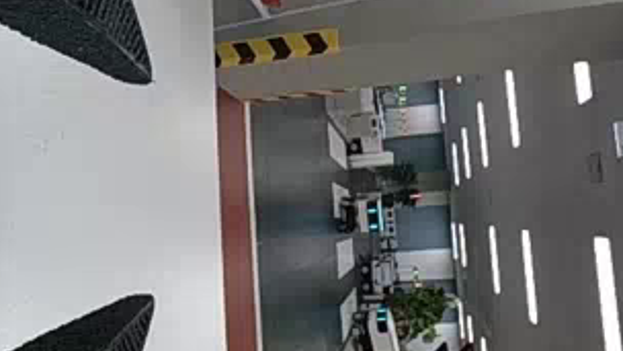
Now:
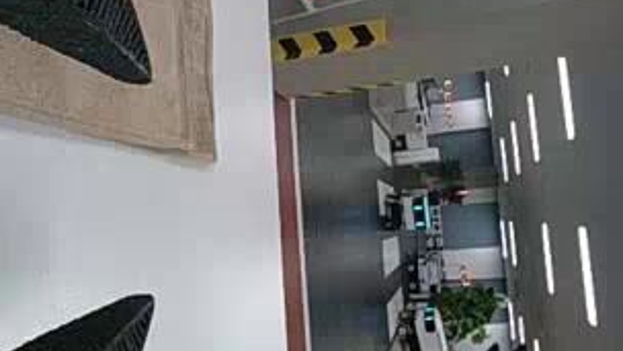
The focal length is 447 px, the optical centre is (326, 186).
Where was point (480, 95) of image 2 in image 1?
[434, 101]
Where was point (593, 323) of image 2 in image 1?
[534, 321]
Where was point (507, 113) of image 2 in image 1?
[458, 120]
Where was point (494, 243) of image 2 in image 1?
[446, 245]
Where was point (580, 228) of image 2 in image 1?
[524, 232]
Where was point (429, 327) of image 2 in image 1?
[381, 327]
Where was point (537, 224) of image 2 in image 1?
[485, 227]
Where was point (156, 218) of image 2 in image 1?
[92, 237]
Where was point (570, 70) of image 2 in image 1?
[516, 82]
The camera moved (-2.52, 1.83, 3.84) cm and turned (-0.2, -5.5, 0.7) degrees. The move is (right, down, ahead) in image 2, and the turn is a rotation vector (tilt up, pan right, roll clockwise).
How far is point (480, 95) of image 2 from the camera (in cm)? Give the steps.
In image 1: (434, 101)
Lens distortion: small
Without the rotation = (434, 101) rotated by (0.2, 5.5, -0.7) degrees = (480, 95)
Shift in x = 480 - 480 = 0 px, too small to triangulate
Estimated depth ≈ 902.1 cm
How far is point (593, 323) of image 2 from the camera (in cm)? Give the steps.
In image 1: (534, 321)
Lens distortion: small
Without the rotation = (534, 321) rotated by (0.2, 5.5, -0.7) degrees = (590, 323)
Shift in x = 590 - 593 = -3 px, too small to triangulate
Estimated depth ≈ 567.8 cm
